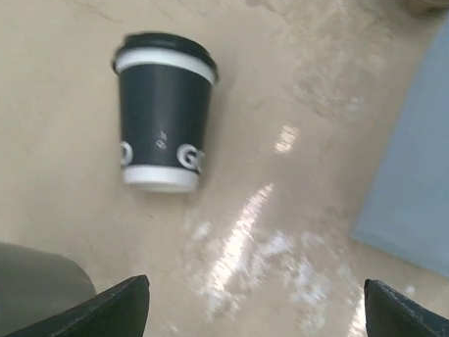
remaining gripper advance to the black lid at [144, 39]? (Unit: mm)
229
For alignment with the black lid at [144, 39], what lateral step should the arm take? (Unit: mm) Count right as positive.
-94
